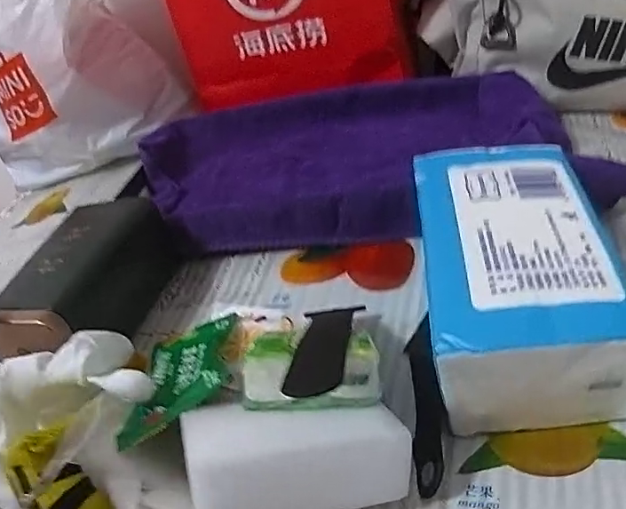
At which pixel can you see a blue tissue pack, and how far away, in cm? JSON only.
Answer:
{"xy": [527, 295], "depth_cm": 20.3}

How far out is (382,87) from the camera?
50.2 centimetres

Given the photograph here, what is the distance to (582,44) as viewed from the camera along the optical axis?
1.407 ft

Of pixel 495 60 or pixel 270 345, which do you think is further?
pixel 495 60

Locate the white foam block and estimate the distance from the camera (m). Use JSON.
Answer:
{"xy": [297, 473], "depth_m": 0.178}

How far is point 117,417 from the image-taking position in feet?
0.749

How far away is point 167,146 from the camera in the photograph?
519 millimetres

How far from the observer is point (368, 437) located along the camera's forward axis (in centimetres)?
18.4

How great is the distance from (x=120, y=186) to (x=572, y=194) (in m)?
0.443

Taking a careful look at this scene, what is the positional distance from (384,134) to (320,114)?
74 mm

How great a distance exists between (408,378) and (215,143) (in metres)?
0.358

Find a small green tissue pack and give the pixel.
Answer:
[266,378]

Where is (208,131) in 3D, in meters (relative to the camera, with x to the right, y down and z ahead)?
(-0.106, -0.126, 0.540)

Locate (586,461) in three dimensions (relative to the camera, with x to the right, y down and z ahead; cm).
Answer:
(11.5, 8.3, 19.6)

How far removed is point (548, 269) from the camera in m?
0.213

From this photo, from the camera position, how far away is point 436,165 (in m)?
0.300

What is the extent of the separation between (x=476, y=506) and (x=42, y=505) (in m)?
0.185

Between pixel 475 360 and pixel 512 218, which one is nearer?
pixel 475 360

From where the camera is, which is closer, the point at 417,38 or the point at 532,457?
the point at 532,457

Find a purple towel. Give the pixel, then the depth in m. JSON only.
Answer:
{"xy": [350, 170], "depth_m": 0.436}

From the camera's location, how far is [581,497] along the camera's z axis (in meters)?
0.183
